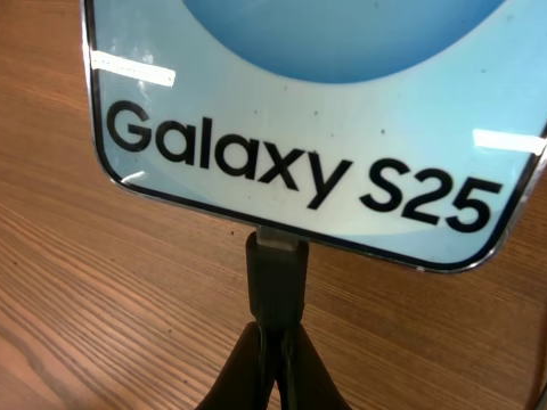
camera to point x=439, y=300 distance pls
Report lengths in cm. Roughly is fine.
The depth of point x=439, y=300 is 25 centimeters.
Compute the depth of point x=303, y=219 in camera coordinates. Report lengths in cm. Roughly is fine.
Point x=303, y=219 appears at a camera distance of 6 centimeters.
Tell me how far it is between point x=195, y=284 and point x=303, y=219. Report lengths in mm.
The segment joining point x=195, y=284 and point x=303, y=219 has a length of 266 millimeters.
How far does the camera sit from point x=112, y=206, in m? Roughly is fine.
The z-distance from the camera to point x=112, y=206 is 0.35 meters.
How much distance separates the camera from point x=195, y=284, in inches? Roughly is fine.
Along the camera's viewing axis, point x=195, y=284 is 12 inches out.
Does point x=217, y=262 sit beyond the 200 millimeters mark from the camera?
yep
